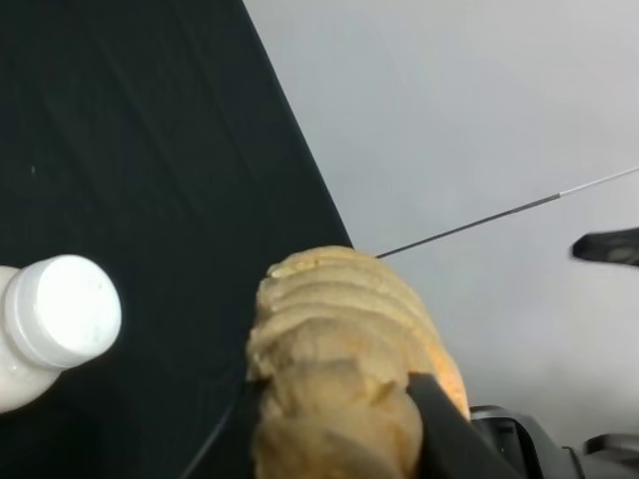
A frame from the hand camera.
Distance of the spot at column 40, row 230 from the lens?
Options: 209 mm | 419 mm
419 mm

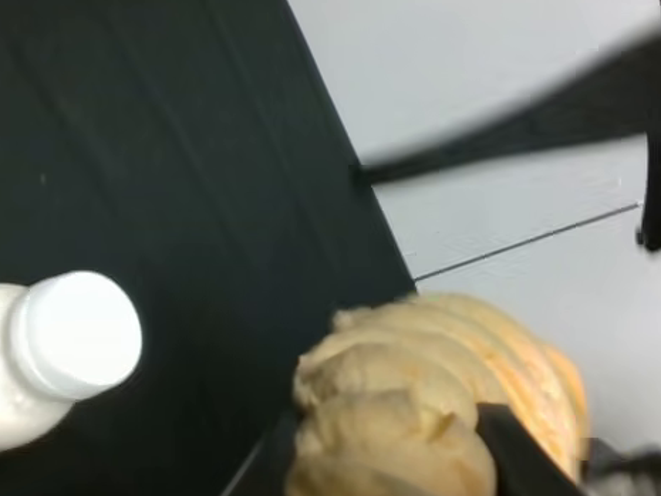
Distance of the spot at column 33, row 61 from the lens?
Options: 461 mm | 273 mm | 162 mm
461 mm

